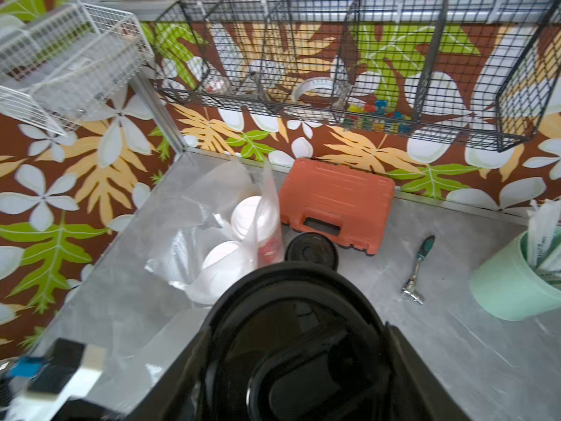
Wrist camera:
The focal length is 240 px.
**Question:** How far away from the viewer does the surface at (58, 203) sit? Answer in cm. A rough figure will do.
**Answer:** Its depth is about 59 cm.

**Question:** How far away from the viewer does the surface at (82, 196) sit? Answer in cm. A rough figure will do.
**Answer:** Its depth is about 64 cm.

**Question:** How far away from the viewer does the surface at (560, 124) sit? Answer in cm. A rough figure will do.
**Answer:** Its depth is about 37 cm.

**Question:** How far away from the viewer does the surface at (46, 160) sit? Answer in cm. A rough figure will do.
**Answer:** Its depth is about 55 cm.

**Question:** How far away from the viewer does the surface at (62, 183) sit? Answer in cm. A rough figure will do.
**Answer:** Its depth is about 59 cm.

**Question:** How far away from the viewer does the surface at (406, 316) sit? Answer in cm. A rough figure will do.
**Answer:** Its depth is about 46 cm.

